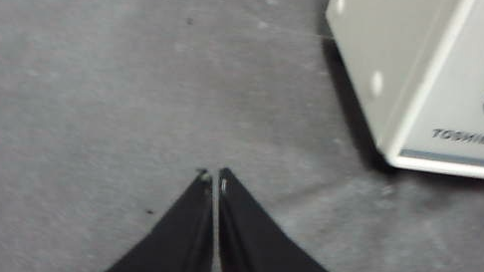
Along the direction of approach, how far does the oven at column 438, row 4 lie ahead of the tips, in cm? 12.7
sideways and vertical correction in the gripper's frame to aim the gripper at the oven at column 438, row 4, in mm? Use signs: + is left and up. [-113, 23]
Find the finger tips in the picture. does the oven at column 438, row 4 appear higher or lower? higher
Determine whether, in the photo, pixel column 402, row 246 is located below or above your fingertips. below
